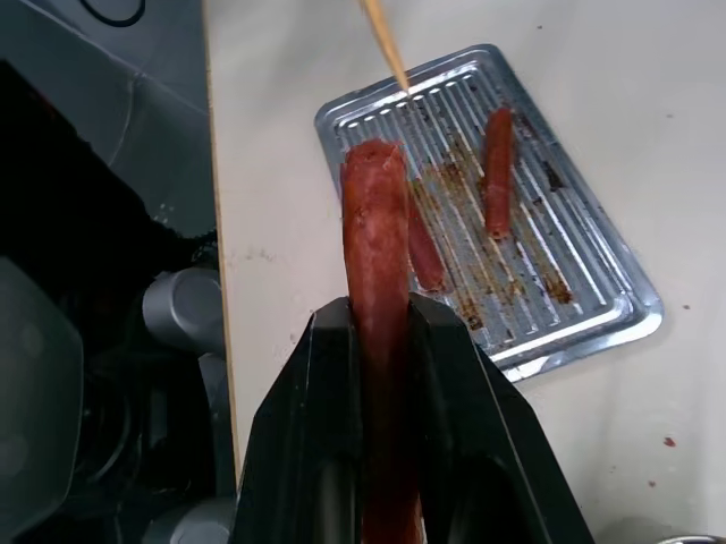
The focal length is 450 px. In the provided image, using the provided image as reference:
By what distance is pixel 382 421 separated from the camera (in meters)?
0.078

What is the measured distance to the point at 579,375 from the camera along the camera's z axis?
23.2cm

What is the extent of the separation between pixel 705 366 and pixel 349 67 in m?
0.294

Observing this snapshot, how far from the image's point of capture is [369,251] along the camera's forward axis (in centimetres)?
8.6

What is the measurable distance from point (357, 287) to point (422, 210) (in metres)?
0.191

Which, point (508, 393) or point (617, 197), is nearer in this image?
point (508, 393)

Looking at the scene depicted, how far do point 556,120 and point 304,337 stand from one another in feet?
0.833

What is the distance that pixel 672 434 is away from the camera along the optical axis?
21.1cm

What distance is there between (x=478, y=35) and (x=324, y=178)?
0.485 ft

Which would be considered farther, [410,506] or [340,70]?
[340,70]

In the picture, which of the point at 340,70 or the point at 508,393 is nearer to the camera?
the point at 508,393

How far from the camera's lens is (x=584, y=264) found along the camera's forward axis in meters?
0.234

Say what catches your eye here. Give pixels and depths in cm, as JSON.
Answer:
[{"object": "held sausage", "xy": [377, 261], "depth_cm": 8.5}, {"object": "tray", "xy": [591, 305], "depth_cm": 22.7}]

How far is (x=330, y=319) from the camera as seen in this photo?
0.085m

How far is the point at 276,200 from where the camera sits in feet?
1.020

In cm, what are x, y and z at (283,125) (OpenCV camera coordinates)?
(-5.6, -11.1, 33.4)

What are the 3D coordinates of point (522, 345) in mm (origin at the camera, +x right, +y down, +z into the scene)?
(86, 38, 229)

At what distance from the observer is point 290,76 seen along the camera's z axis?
35.1 cm
